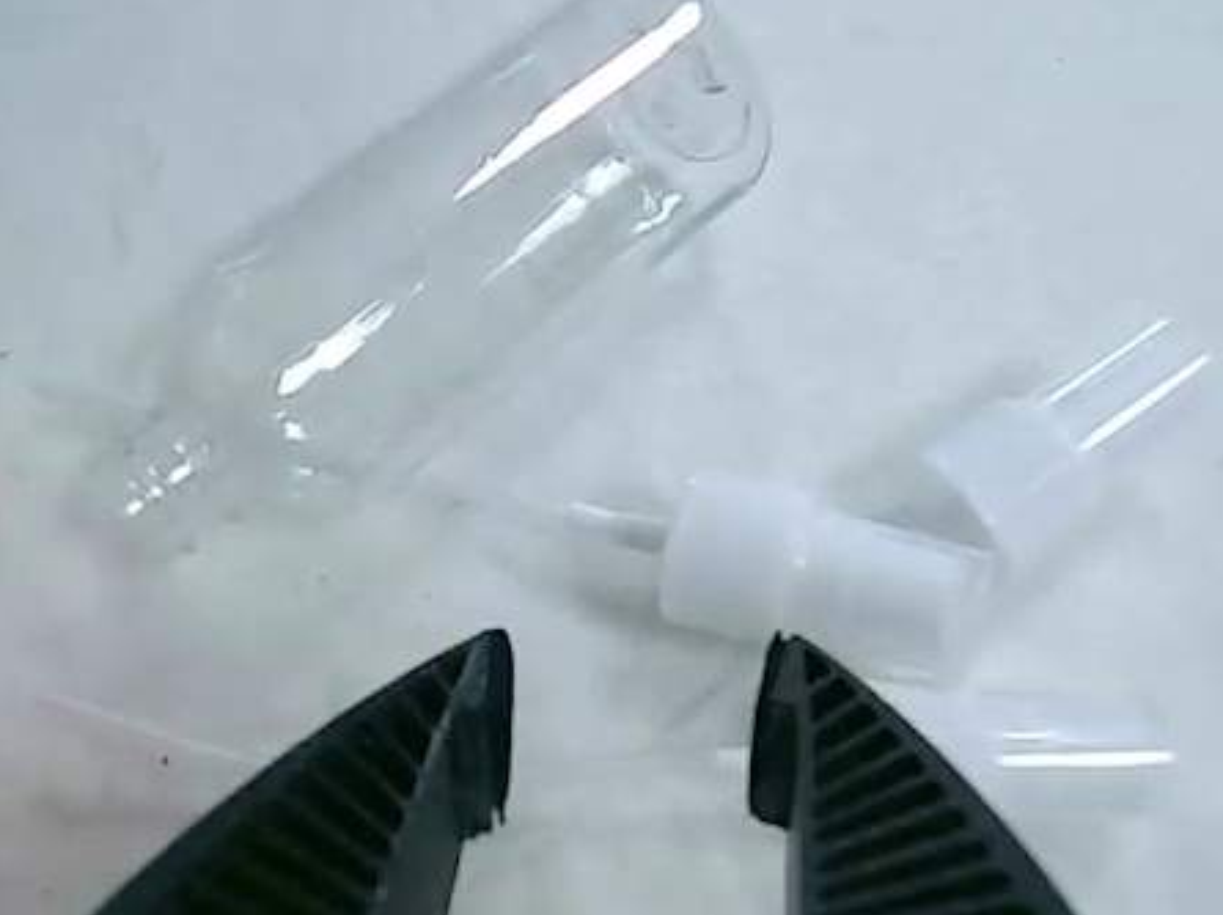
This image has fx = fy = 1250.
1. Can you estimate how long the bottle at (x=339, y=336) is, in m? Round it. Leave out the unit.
0.14
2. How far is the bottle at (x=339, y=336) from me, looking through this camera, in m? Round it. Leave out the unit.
0.21
